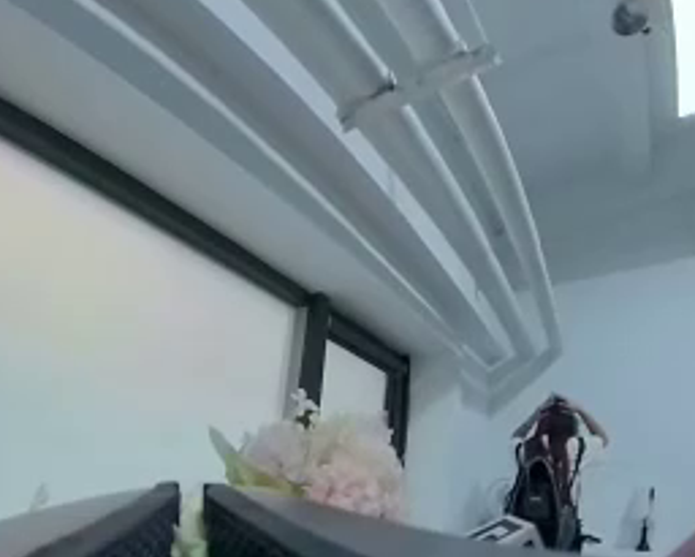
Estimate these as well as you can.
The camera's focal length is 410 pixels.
How far from pixel (487, 172) is pixel (299, 224), in centimetres? Use a full sentence.
Measured point to point, pixel (299, 224) and pixel (487, 172) are 61 cm apart.
Work out how far pixel (161, 39) is from the camera's viewpoint. In centimetres, please. Use a full sentence.
Looking through the camera, pixel (161, 39) is about 81 cm away.
What's the straight distance from pixel (161, 39) over to pixel (85, 340), in centimetres? Use a full sentence.
From pixel (161, 39) to pixel (85, 340) it is 76 cm.
What is the depth value of pixel (487, 172), in centimetres? Use a full sentence.
Looking through the camera, pixel (487, 172) is about 132 cm away.
I need to know which is nearer the camera, pixel (449, 512) or pixel (175, 153). Use a full sentence.
In the depth comparison of pixel (449, 512) and pixel (175, 153), the closer one is pixel (175, 153).
Can you measure pixel (175, 153) to pixel (449, 512), in centimetres? Use a full sentence.
Pixel (175, 153) and pixel (449, 512) are 206 cm apart.
Please tell me whether pixel (299, 224) or pixel (85, 340) is farther from the camera. Use a full sentence.
Between pixel (299, 224) and pixel (85, 340), the greater distance from the camera belongs to pixel (299, 224).
Give the depth of pixel (39, 340) relative to the camera. In centimetres, please. Use a full sentence.
By my estimate, pixel (39, 340) is 72 cm from the camera.
